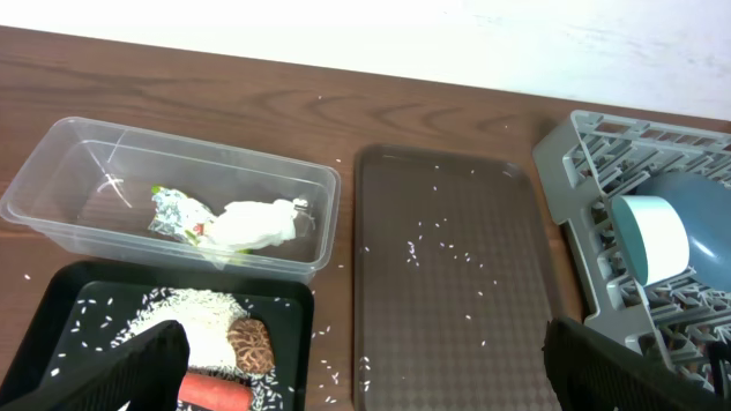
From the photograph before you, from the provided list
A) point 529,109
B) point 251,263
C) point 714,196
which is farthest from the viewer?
point 529,109

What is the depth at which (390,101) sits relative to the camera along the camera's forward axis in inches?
26.26

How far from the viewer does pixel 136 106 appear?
1.800 feet

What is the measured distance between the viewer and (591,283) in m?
0.528

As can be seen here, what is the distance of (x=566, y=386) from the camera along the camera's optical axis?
8.6 centimetres

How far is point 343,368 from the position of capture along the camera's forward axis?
1.421 feet

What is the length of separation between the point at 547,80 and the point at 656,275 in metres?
0.448

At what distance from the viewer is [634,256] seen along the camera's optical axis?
0.442 metres

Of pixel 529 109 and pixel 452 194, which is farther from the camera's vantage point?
pixel 529 109

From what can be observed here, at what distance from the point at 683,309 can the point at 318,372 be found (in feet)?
1.848

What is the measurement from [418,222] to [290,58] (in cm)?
36.6

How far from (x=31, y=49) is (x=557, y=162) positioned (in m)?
0.839

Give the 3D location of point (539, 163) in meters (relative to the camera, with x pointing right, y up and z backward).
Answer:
(0.307, 0.074, -0.658)

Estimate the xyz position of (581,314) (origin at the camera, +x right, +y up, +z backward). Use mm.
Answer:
(311, -157, -536)

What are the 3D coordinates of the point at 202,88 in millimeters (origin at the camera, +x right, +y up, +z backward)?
(-258, 186, -591)

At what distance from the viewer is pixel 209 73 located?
23.97 inches

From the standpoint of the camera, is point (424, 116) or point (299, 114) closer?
point (299, 114)

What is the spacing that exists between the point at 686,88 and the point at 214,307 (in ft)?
3.225

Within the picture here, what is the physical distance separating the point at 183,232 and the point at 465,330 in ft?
1.223

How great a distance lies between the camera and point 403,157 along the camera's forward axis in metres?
0.605

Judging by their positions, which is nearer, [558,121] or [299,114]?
[299,114]

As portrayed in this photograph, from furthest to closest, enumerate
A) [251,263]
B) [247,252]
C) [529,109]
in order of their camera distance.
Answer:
[529,109]
[247,252]
[251,263]

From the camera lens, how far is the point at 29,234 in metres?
0.429
